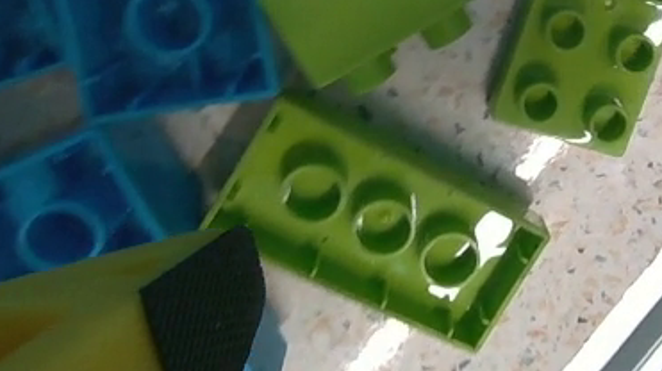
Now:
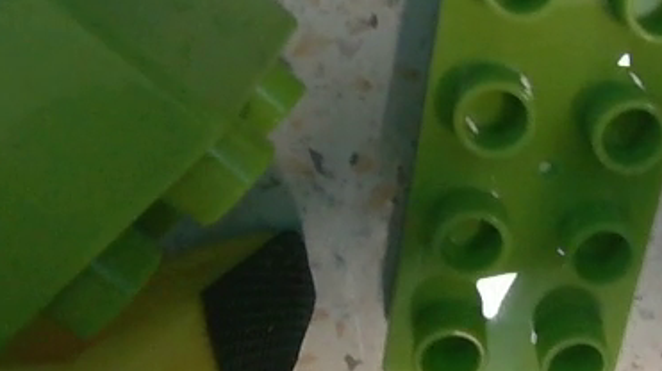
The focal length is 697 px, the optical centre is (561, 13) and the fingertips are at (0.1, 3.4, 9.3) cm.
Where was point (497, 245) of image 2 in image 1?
[581, 35]
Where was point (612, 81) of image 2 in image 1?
out of view
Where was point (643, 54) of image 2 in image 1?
out of view
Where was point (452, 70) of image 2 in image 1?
out of view
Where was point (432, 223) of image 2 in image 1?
[544, 19]
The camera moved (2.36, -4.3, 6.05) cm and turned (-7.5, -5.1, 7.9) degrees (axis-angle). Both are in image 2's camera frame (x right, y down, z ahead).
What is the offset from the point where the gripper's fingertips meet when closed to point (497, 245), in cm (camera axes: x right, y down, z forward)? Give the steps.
Match in image 1: (581, 35)
Lens distortion: small
With the camera's turn undone = (581, 35) rotated by (7.5, 5.1, -7.9) degrees = (640, -64)
Parallax in y = -64 - 245 = -309 px
Pixels from centre = -64 - 13 = -77 px
Depth = (focal length × move down - pixels from centre × move ahead) / parallax = (697 × (-4.3) - (-77) × 6.05) / (-309) = (-2997.1 - (-465.85)) / (-309) = -2531.25 / (-309) = 8.2 cm
Right of the camera = (x - centre x) × depth / focal length = (497 - 561) × 8.2 / 697 = -0.8 cm
Down from the camera = (y - centre y) × depth / focal length = (245 - 13) × 8.2 / 697 = 2.7 cm
From the fingertips = (right, down, depth) - fingertips = (-0.8, 2.7, 8.2) - (0.1, 3.4, 9.3) = (-0.9, -0.7, -1.1) cm
Between the fingers? maybe
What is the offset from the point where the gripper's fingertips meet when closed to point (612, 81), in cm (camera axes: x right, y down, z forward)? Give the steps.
Match in image 1: out of view, so can't triangulate
Depth by eye ≈ 8.4 cm
Right of the camera = (x - centre x) × depth / focal length = (612 - 561) × 8.4 / 697 = 0.6 cm
Down from the camera = (y - centre y) × depth / focal length = (81 - 13) × 8.4 / 697 = 0.8 cm
From the fingertips = (right, down, depth) - fingertips = (0.6, 0.8, 8.4) - (0.1, 3.4, 9.3) = (0.5, -2.6, -0.9) cm
Between the fingers? no
